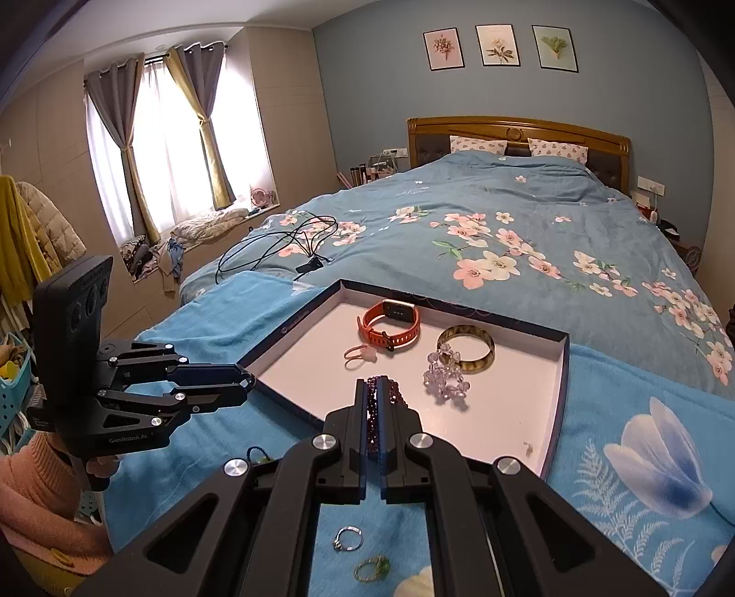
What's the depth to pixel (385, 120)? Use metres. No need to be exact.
Maybe 2.09 metres.
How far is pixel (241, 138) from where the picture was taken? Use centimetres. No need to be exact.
I'd say 201 centimetres.
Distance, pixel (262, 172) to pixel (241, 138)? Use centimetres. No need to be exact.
roughly 42 centimetres
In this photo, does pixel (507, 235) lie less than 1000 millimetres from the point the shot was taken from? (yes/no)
Yes
